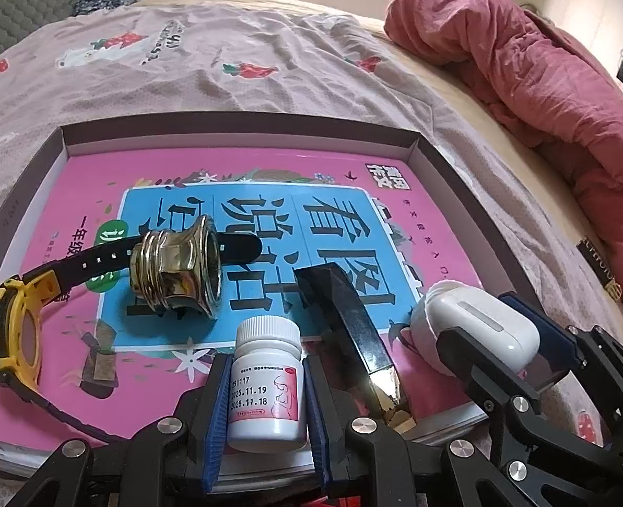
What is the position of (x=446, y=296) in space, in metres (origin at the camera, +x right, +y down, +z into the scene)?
(0.068, 0.020, 0.150)

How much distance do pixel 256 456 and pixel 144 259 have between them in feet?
0.28

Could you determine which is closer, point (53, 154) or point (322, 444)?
point (322, 444)

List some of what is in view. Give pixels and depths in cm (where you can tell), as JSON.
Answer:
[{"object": "yellow-and-black watch", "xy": [15, 335], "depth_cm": 7.5}, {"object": "black-and-gold bar", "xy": [354, 335], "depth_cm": 12.4}, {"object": "rolled pink quilt", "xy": [563, 79]}, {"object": "pink book", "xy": [276, 178], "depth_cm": 21.8}, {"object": "shallow cardboard tray", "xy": [224, 123], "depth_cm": 22.1}, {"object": "white pill bottle", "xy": [268, 382], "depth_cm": 9.6}]

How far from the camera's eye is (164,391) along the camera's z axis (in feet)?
0.36

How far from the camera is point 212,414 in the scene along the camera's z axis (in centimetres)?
7.8

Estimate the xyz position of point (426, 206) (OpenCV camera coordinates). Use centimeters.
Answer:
(8.9, -3.7, 23.8)

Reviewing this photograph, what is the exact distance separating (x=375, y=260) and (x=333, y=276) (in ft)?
0.17

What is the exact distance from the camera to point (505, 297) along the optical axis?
0.15m

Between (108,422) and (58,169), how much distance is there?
184mm

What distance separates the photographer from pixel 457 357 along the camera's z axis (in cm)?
12.3

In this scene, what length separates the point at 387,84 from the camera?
45.6 cm

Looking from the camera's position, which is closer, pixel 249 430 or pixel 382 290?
pixel 249 430

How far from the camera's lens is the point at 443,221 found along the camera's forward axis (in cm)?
22.9

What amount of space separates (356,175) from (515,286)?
141 mm

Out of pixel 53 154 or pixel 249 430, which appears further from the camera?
pixel 53 154

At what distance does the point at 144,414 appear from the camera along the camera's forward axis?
103 millimetres

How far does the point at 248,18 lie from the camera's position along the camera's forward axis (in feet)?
1.80
